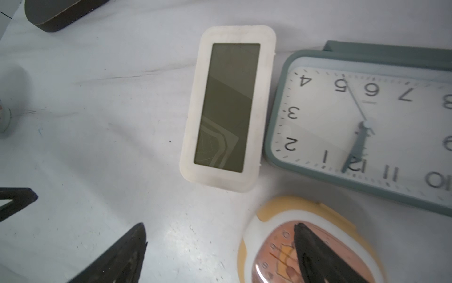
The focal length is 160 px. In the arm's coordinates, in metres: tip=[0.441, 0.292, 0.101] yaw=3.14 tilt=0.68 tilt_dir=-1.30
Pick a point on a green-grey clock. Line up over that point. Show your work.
Green-grey clock: pixel (362, 122)
Where the gripper would land: (236, 205)
Offset right in the picture ≈ 0.107 m
Offset up in the picture ≈ 0.070 m
Picture right, in the arm's axes = (cos(yaw), sin(yaw)) = (cos(3.14), sin(3.14)) = (-1.000, 0.002)
Picture up, in the arm's axes = (-sin(yaw), cos(yaw)) = (-0.002, -1.000)
Move = offset right × picture right + offset up × picture up = 0.107 × (-1.000, 0.002) + 0.070 × (-0.002, -1.000) = (-0.107, -0.070) m
Target = tip + move = (0.441, 0.292) + (-0.107, -0.070) = (0.334, 0.222) m
Distance to move = √((-0.107)² + (-0.070)²) = 0.128 m
Lined up to begin with (within 0.02 m)? 0.128 ≥ 0.02, so no
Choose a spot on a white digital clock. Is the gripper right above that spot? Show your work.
White digital clock: pixel (227, 108)
Where the gripper would land: (236, 205)
Offset right in the picture ≈ -0.002 m
Offset up in the picture ≈ 0.086 m
Picture right, in the arm's axes = (cos(yaw), sin(yaw)) = (cos(3.14), sin(3.14)) = (-1.000, 0.002)
Picture up, in the arm's axes = (-sin(yaw), cos(yaw)) = (-0.002, -1.000)
Move = offset right × picture right + offset up × picture up = -0.002 × (-1.000, 0.002) + 0.086 × (-0.002, -1.000) = (0.002, -0.086) m
Target = tip + move = (0.441, 0.292) + (0.002, -0.086) = (0.443, 0.206) m
Distance to move = √(0.002² + (-0.086)²) = 0.086 m
Lined up (within 0.02 m)? 0.086 ≥ 0.02, so no
